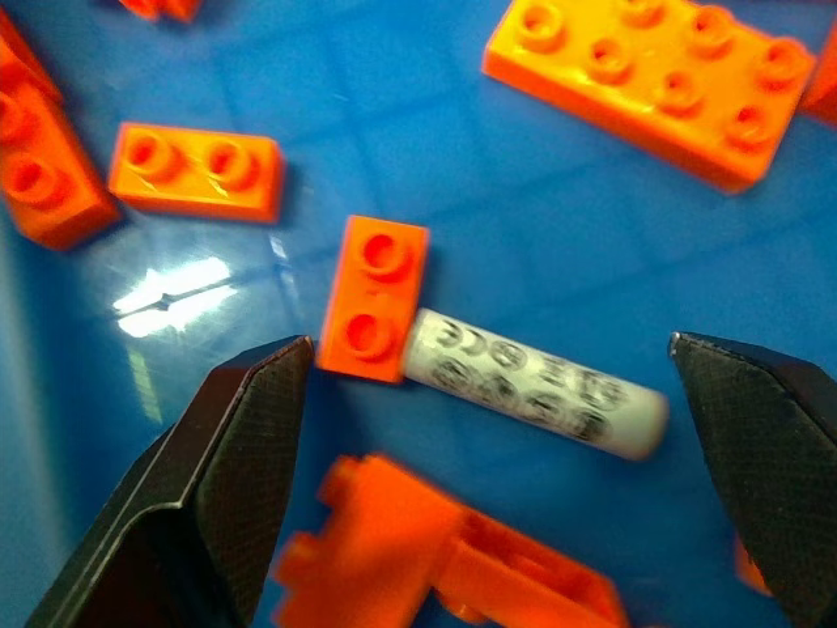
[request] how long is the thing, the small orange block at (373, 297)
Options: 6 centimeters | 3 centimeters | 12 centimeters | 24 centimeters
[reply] 3 centimeters
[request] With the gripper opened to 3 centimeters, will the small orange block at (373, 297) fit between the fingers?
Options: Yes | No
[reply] Yes
